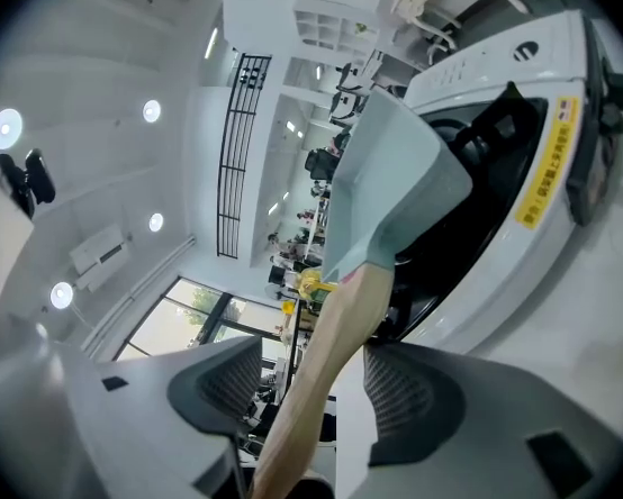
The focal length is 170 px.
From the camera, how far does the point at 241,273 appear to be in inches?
210.04

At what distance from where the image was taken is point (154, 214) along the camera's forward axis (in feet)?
11.729

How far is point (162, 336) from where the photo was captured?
309.1cm

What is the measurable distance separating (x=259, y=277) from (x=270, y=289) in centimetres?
105.4

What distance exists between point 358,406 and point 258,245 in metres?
5.866

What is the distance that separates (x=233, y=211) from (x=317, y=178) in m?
3.205

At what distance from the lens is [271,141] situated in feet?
12.599

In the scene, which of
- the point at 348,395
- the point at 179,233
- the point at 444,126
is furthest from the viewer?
the point at 179,233

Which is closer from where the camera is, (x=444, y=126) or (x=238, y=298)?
(x=444, y=126)

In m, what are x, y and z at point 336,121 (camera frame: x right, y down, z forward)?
(0.516, -2.619, 3.000)

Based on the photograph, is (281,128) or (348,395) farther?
(281,128)

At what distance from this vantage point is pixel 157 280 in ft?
12.851

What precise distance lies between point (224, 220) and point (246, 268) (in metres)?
1.741

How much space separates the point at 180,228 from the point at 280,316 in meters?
4.353

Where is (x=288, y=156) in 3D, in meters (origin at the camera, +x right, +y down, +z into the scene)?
(-0.738, -2.986, 5.057)

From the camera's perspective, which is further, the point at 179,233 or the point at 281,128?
the point at 179,233

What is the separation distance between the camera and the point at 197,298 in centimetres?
431.7

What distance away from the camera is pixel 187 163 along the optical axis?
401.6 cm

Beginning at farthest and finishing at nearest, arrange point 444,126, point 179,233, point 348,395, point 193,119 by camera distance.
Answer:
1. point 179,233
2. point 193,119
3. point 348,395
4. point 444,126

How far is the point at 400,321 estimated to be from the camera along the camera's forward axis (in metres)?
0.131

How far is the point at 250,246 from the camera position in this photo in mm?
5387

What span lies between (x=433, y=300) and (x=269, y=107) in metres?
4.779

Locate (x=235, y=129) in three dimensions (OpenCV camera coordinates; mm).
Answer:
(-1937, -3082, 3634)
